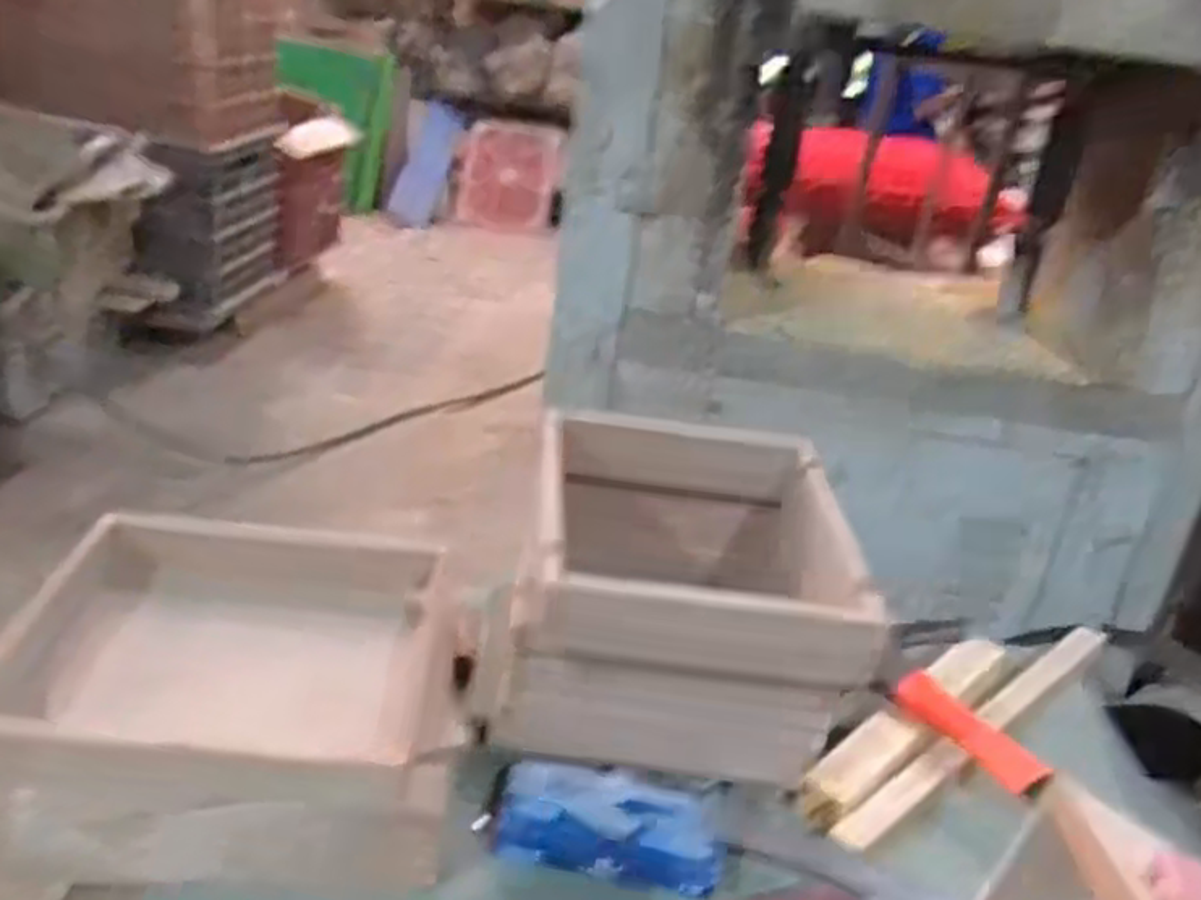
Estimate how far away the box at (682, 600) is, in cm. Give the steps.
Edges: (488, 623), (891, 623)
True size ~ 26.6 cm
Size in the image = 891 - 488 = 403 px
Focal length ~ 1050 px
Distance from the camera = focal length * true size / size in the image = 1050 * 26.6 / 403 = 69.3 cm
